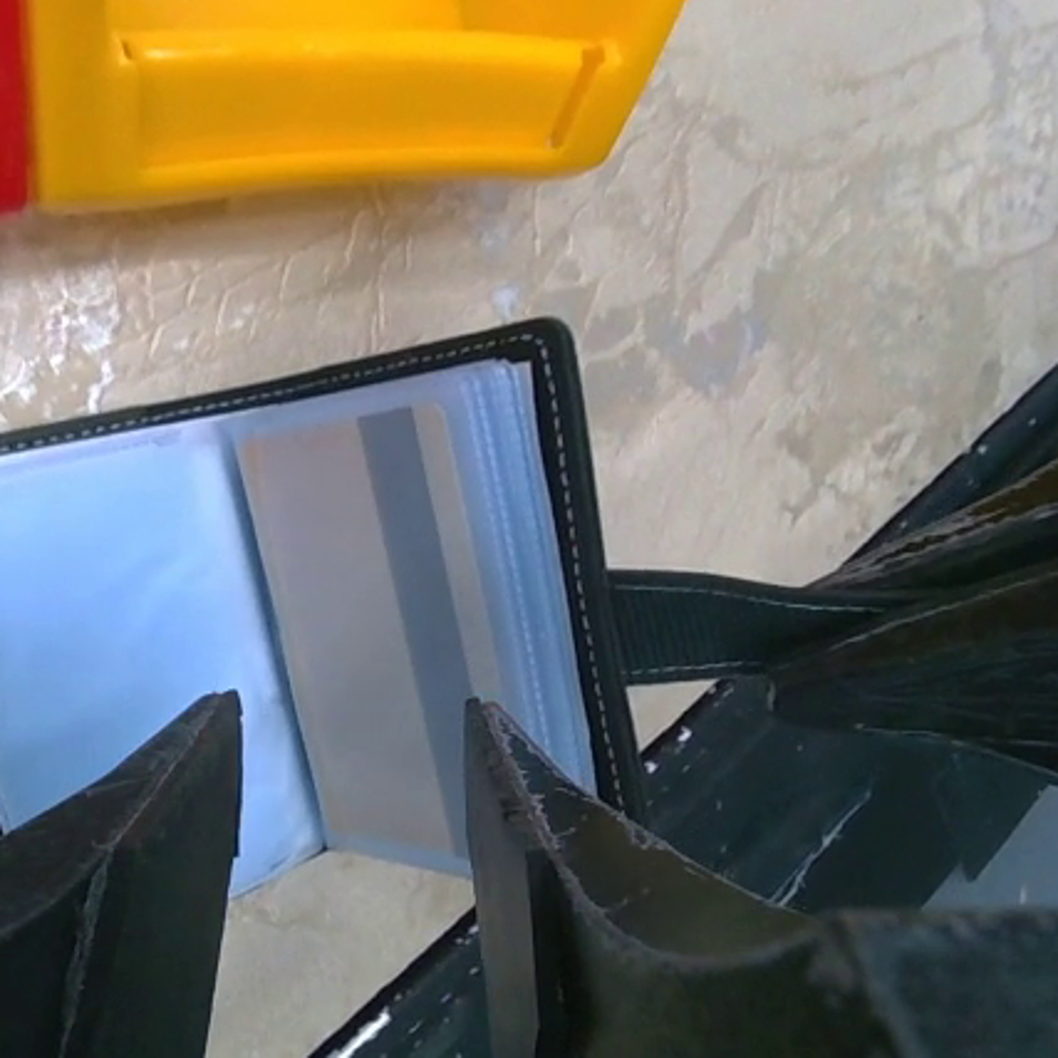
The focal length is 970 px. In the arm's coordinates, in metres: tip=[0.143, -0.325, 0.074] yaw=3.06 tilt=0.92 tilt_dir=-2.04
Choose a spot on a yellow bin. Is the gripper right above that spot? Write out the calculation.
Yellow bin: at (192, 75)
Going straight down, the gripper lands at: (241, 678)
Offset right in the picture ≈ -0.021 m
Offset up in the picture ≈ 0.099 m
Picture right, in the arm's axes = (cos(yaw), sin(yaw)) = (cos(3.06), sin(3.06)) = (-0.997, 0.082)
Picture up, in the arm's axes = (-sin(yaw), cos(yaw)) = (-0.082, -0.997)
Move = offset right × picture right + offset up × picture up = -0.021 × (-0.997, 0.082) + 0.099 × (-0.082, -0.997) = (0.013, -0.100) m
Target = tip + move = (0.143, -0.325) + (0.013, -0.100) = (0.156, -0.425) m
Length of the move = √(0.013² + (-0.100)²) = 0.101 m
Lined up (within 0.02 m)? 0.101 ≥ 0.02, so no
